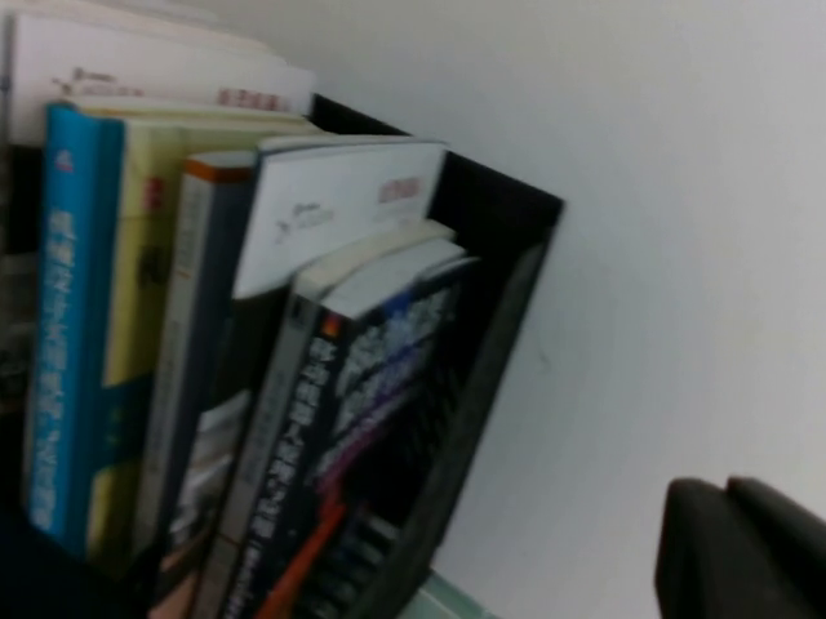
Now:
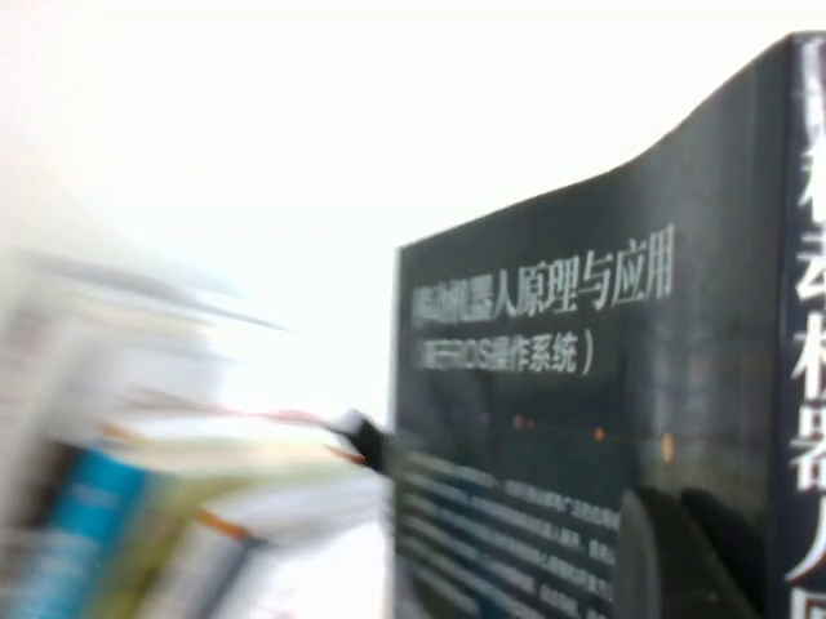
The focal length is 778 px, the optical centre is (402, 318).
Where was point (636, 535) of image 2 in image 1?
on the gripper
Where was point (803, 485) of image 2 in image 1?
moved
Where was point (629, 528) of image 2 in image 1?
on the gripper
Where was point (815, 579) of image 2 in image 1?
on the gripper
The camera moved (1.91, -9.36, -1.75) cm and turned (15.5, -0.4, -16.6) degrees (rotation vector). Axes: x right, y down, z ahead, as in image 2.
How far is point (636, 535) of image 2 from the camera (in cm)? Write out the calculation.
Match in image 1: it moves with the camera, so can't triangulate
Depth by eye ~ 10.2 cm
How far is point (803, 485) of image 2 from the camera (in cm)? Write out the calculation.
Match in image 1: it moved, so can't triangulate
Depth by eye ~ 9.6 cm
